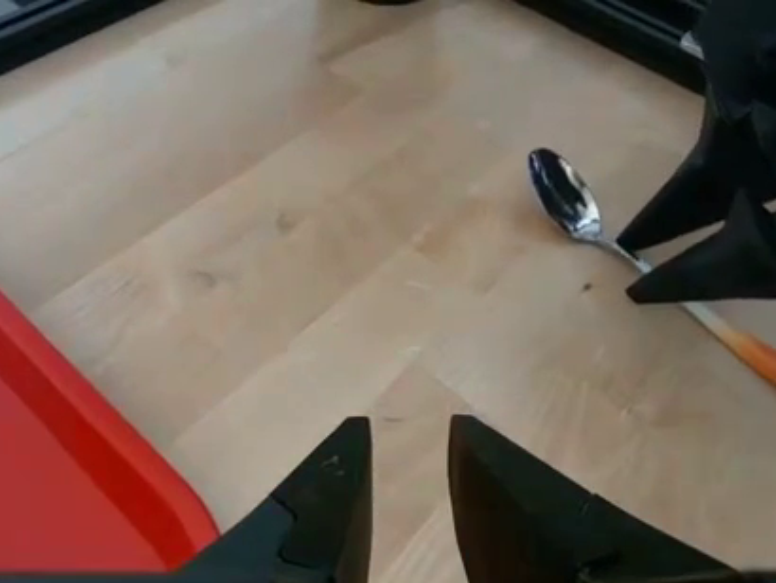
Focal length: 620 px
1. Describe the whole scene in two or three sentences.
A light wooden surface fills most of the view, with part of a red tray-like object at the lower left and black objects along the top edge. On the right, a second black gripper has its fingers at a metal spoon with an orange handle. The camera's own dark gripper fingers reach in from the bottom with nothing between them.
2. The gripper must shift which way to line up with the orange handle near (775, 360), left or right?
Right.
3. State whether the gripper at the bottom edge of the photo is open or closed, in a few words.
It is open.
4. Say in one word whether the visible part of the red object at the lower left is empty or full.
Empty
